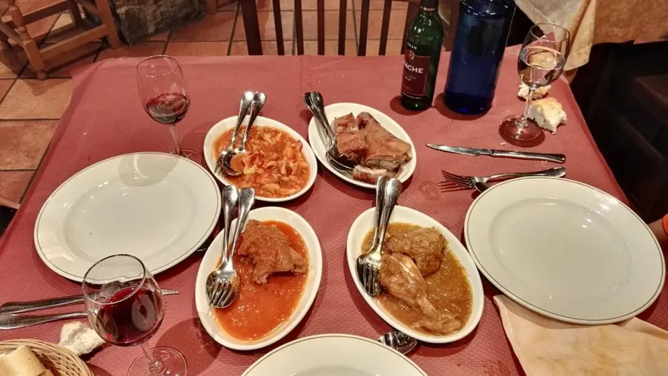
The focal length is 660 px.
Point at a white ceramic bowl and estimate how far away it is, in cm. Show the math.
Location: (305, 295)
Endpoints: (211, 335), (310, 226)
Size in pixels = sqrt((310 - 211)^2 + (335 - 226)^2) = 147 px
Real size: about 18.1 cm
Depth = focal length * real size / size in pixels = 660 * 18.1 / 147 = 81.3 cm
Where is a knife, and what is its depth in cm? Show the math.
Location: (499, 153)
Endpoints: (427, 145), (564, 158)
Size in pixels = sqrt((564 - 427)^2 + (158 - 145)^2) = 138 px
Real size: about 21.1 cm
Depth = focal length * real size / size in pixels = 660 * 21.1 / 138 = 100.9 cm
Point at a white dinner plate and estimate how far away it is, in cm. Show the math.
Location: (127, 213)
Endpoints: (34, 236), (219, 191)
Size in pixels = sqrt((219 - 34)^2 + (236 - 191)^2) = 190 px
Real size: about 25.7 cm
Depth = focal length * real size / size in pixels = 660 * 25.7 / 190 = 89.3 cm
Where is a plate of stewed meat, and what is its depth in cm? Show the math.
Location: (264, 279)
Endpoints: (226, 346), (300, 216)
Size in pixels = sqrt((300 - 226)^2 + (346 - 216)^2) = 150 px
Real size: about 18.4 cm
Depth = focal length * real size / size in pixels = 660 * 18.4 / 150 = 81.0 cm
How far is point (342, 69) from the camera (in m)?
1.173
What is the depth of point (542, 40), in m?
1.001
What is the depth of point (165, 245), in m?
0.859
